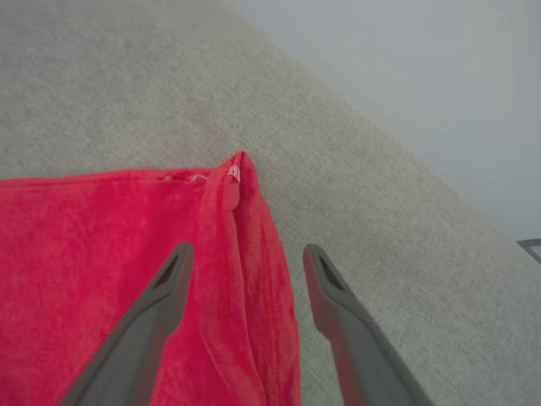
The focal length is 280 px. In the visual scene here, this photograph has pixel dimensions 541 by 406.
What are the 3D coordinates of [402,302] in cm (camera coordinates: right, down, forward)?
(8.9, 6.7, 19.6)

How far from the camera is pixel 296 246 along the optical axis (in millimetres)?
184

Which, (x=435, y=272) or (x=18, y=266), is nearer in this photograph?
(x=18, y=266)

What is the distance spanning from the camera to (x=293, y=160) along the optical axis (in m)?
0.193

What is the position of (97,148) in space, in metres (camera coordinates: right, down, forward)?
(-0.112, -0.036, 0.170)

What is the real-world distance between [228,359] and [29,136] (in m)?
0.187

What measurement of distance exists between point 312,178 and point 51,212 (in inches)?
6.61

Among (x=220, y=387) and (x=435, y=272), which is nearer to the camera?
(x=220, y=387)

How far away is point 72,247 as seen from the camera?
15.6 cm

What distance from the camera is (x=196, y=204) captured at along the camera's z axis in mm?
177

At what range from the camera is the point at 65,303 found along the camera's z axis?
0.147m

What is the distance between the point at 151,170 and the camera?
0.175 metres

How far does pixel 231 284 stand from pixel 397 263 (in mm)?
117

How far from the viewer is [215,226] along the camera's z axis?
0.568 feet

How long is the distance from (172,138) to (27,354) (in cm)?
14.8

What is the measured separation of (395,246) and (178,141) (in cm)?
16.5

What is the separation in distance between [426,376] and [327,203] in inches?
5.10

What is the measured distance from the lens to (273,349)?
0.541 feet

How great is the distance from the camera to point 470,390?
19.5cm

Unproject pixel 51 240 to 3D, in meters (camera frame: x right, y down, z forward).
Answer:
(-0.131, 0.023, 0.153)
